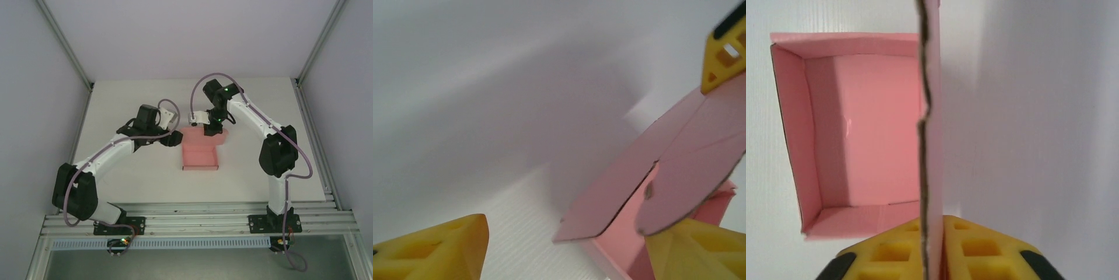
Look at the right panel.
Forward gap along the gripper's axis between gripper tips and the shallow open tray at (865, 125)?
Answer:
4.8 in.
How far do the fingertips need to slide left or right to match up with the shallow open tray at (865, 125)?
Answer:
Left: 2.5 in.
